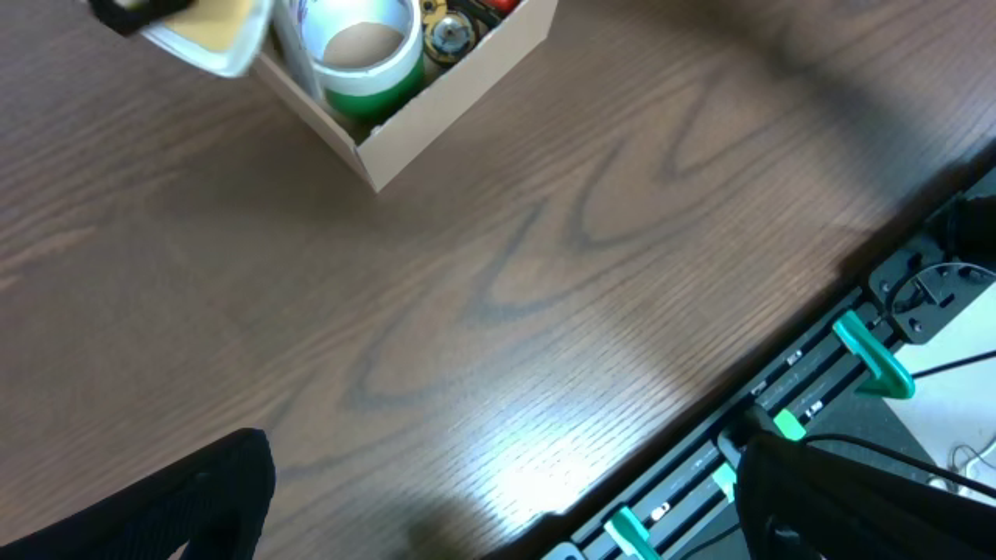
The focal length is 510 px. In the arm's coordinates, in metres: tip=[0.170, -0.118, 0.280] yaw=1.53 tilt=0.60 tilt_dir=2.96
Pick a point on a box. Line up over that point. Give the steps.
Box: pixel (444, 108)
Spot straight below the gripper: (461, 376)
Offset right in the picture ≈ -0.018 m
Offset up in the picture ≈ 0.190 m
Picture right, in the arm's axes = (cos(yaw), sin(yaw)) = (cos(1.53), sin(1.53)) = (0.041, 0.999)
Picture up, in the arm's axes = (-sin(yaw), cos(yaw)) = (-0.999, 0.041)
Move = offset right × picture right + offset up × picture up = -0.018 × (0.041, 0.999) + 0.190 × (-0.999, 0.041) = (-0.191, -0.010) m
Goal = tip + move = (0.170, -0.118) + (-0.191, -0.010) = (-0.021, -0.128) m
Distance to move = √((-0.191)² + (-0.010)²) = 0.191 m
Already lined up (within 0.02 m)? 0.191 ≥ 0.02, so no
